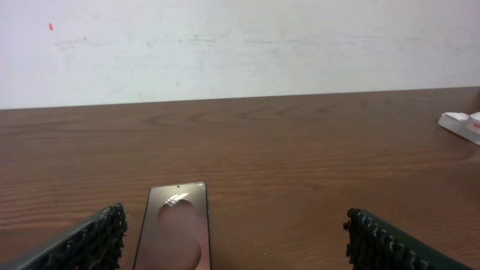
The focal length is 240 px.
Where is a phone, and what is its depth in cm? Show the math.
Position in the image: (174, 243)
Edge pixels: (142, 226), (208, 226)
Size in pixels = 208 - 142 = 66 px
Actual size ~ 7.7 cm
Depth = focal length * actual size / size in pixels = 240 * 7.7 / 66 = 28.0 cm
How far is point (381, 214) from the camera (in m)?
0.320
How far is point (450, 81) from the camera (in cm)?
81.2
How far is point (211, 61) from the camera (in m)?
0.574
